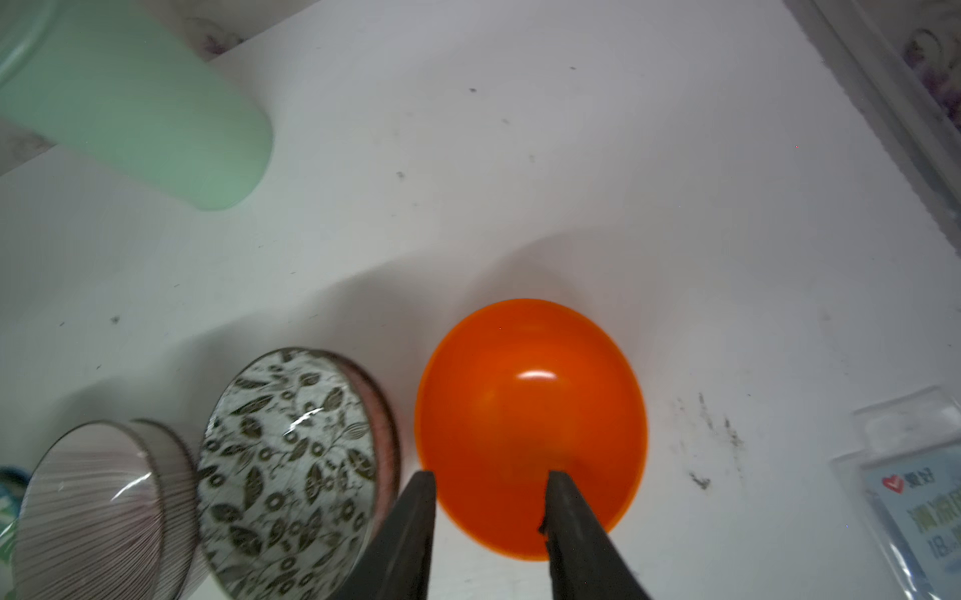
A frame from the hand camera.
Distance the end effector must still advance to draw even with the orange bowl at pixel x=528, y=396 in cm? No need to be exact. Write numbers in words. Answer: Nine centimetres
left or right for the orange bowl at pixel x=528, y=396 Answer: Right
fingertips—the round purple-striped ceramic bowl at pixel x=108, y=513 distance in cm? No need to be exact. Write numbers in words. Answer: Twenty-eight centimetres
